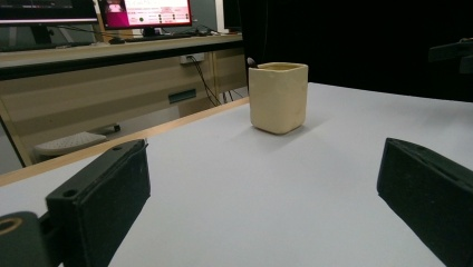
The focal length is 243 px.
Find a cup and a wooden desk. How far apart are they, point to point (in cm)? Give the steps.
Cup: at (278, 97), depth ≈ 38.2 cm
Wooden desk: at (112, 72), depth ≈ 130.7 cm
Difference in the image plane ≈ 78.5 cm
Depth difference = 130.7 - 38.2 = 92.5 cm
Total distance = sqrt(difference in the image plane^2 + depth difference^2) = sqrt(78.5^2 + 92.5^2) = 121.3 cm
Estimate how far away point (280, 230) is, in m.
0.224
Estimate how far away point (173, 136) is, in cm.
43.9
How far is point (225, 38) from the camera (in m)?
1.514
